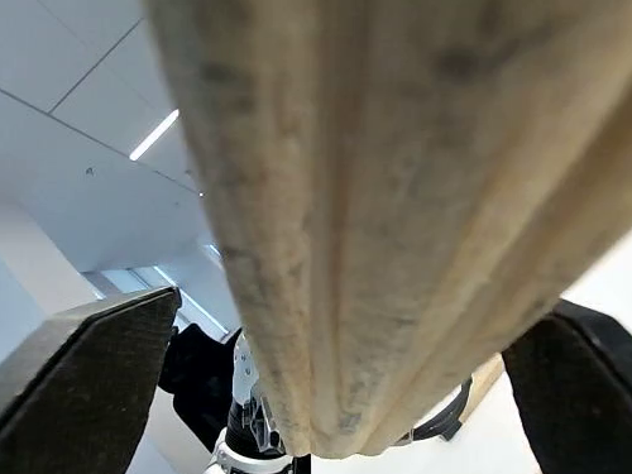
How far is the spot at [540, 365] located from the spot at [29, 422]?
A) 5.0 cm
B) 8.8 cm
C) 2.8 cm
B
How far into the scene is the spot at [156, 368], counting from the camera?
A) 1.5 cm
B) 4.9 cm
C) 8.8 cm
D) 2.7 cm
C
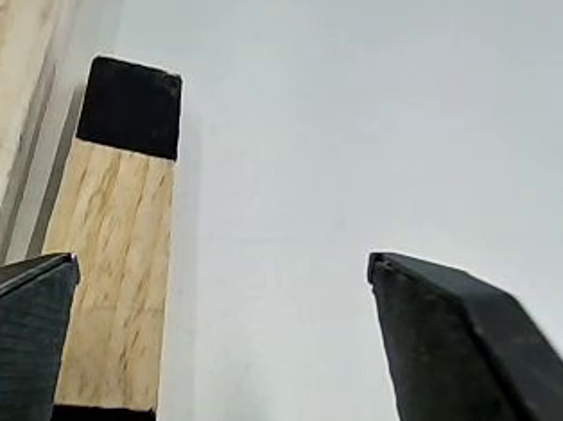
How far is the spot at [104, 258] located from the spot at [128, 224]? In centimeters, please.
1.0 cm
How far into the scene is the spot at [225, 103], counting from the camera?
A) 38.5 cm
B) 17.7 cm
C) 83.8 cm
B
